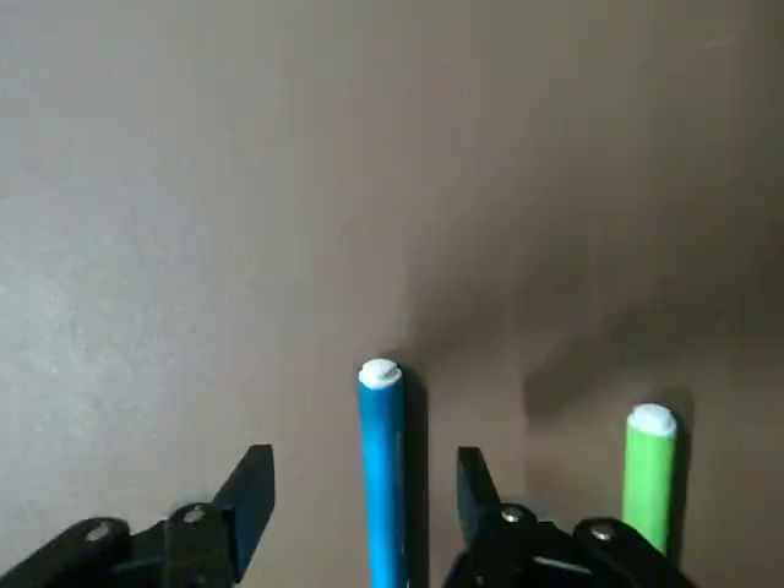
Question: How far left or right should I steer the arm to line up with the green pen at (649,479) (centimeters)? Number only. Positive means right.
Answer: +9.9

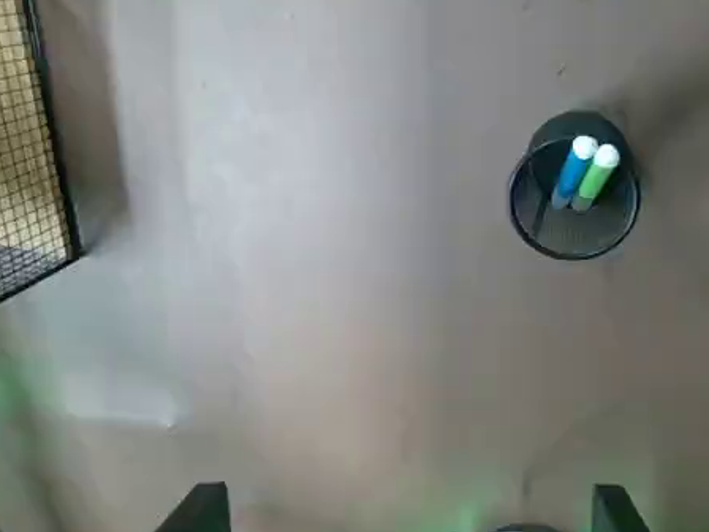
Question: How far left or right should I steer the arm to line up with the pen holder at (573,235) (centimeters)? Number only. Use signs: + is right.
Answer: +10.2

